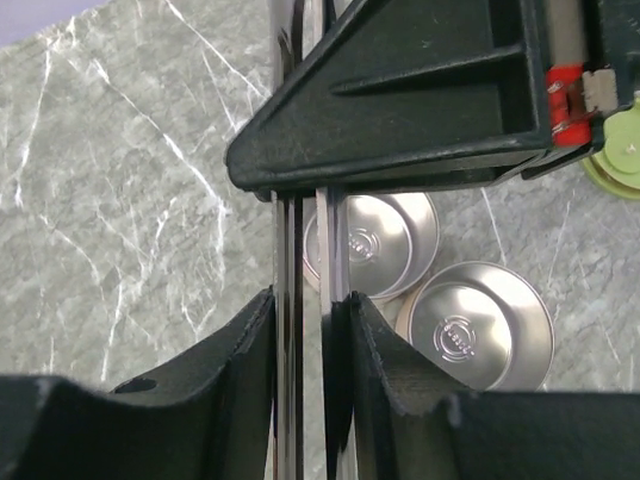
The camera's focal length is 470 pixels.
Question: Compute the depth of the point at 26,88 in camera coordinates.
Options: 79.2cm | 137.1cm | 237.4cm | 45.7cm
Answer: 45.7cm

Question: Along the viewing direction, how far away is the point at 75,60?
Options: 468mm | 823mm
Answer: 468mm

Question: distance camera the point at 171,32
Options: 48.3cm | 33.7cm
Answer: 48.3cm

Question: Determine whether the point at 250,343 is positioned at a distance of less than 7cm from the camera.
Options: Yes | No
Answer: No

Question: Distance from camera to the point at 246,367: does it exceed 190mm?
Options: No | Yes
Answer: No

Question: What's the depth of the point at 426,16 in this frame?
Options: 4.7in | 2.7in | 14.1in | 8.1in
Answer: 4.7in

